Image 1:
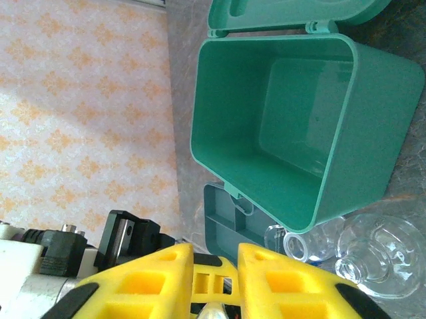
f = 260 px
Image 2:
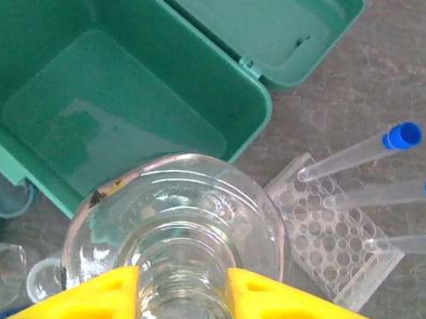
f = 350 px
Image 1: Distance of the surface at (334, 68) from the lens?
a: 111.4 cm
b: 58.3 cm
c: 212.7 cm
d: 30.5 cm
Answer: d
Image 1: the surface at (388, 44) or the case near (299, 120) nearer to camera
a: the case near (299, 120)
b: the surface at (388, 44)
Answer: b
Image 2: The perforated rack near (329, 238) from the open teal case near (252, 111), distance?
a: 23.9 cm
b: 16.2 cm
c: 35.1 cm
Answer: b
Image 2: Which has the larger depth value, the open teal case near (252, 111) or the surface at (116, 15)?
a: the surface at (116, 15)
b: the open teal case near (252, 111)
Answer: a
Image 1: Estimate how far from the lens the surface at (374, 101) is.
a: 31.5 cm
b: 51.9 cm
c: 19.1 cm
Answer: c
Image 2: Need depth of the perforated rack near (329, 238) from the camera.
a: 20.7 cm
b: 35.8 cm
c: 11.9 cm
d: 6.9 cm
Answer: b
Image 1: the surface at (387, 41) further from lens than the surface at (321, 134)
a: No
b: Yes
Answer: a
